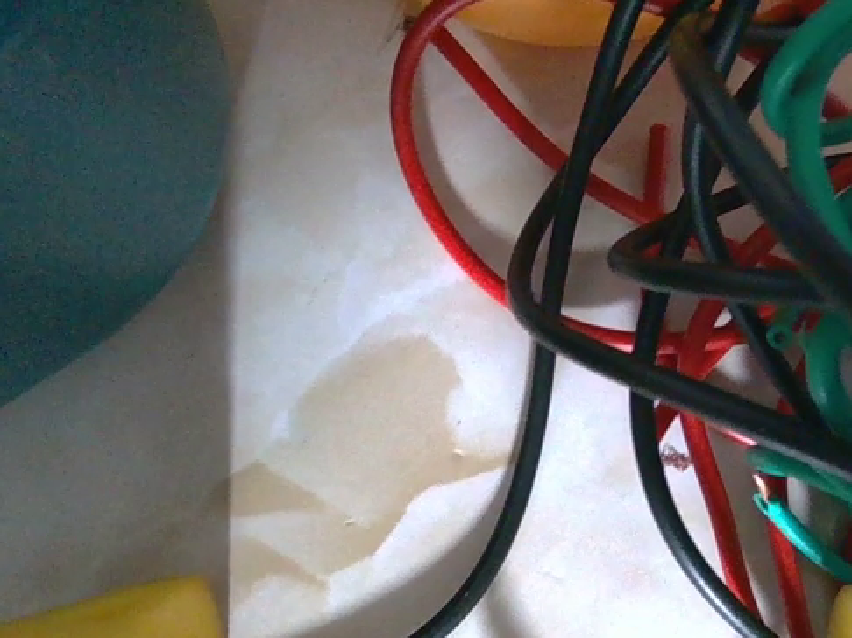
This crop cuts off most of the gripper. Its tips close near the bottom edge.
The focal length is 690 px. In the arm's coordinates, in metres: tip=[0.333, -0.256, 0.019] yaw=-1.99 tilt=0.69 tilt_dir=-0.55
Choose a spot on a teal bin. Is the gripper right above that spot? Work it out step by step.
Teal bin: at (95, 67)
Where the gripper would land: (516, 613)
Error right in the picture: about -0.041 m
Error up in the picture: about 0.047 m
Picture right, in the arm's axes = (cos(yaw), sin(yaw)) = (cos(-1.99), sin(-1.99)) = (-0.407, -0.913)
Picture up, in the arm's axes = (-sin(yaw), cos(yaw)) = (0.913, -0.407)
Move = error right * picture right + error up * picture up = -0.041 * (-0.407, -0.913) + 0.047 * (0.913, -0.407) = (0.060, 0.018) m
Target = tip + move = (0.333, -0.256) + (0.060, 0.018) = (0.393, -0.238) m
Length of the move = sqrt(0.060^2 + 0.018^2) = 0.063 m
Lined up (within 0.02 m)? 0.063 >= 0.02, so no
